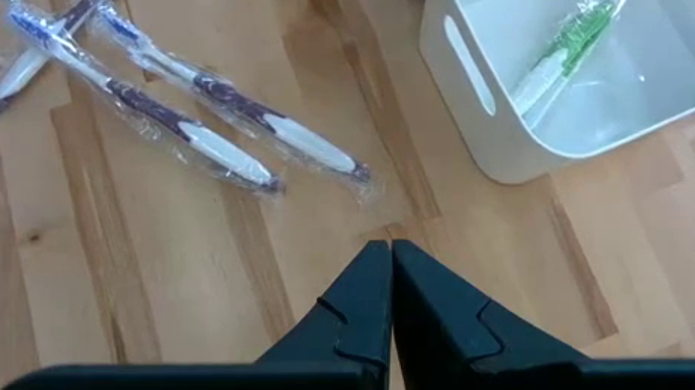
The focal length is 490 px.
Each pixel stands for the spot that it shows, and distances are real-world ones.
Between the spot at column 409, row 122 and the spot at column 625, row 62, how far is it? 15.5 centimetres
Estimate how far from the lens the spot at column 267, row 161 is. 28.8 centimetres
In this picture, how far from the camera is the spot at column 625, row 62? 32.0 centimetres
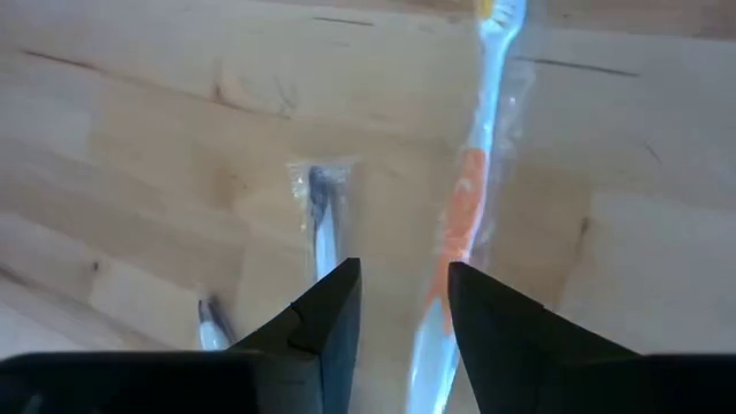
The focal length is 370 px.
Between the spot at column 621, row 334 and the spot at column 419, row 74, how far is it? 10.7 centimetres
Estimate how far from the lens the spot at column 143, row 338 is. 18.8 centimetres
In this picture, how far from the camera is the spot at column 253, row 83? 15.9 centimetres
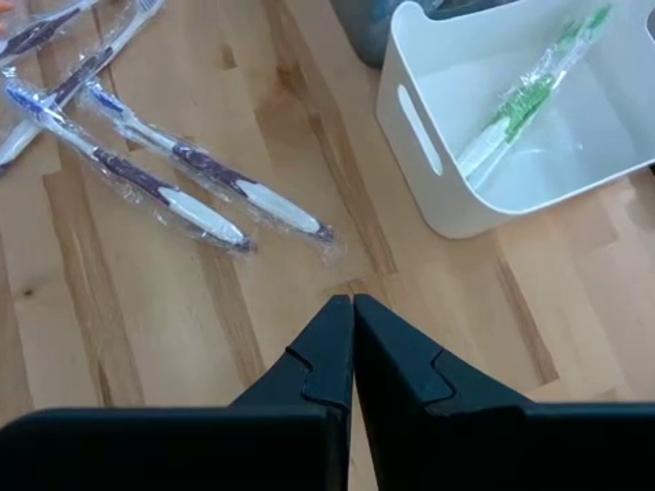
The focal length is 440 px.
Between the spot at column 209, row 278 and the spot at column 235, row 60, how far is it? 16.0 centimetres
Estimate how far from the lens the spot at column 345, row 220 is. 29.7 centimetres
In this picture, how far from the camera is the spot at column 235, row 60? 31.7 centimetres
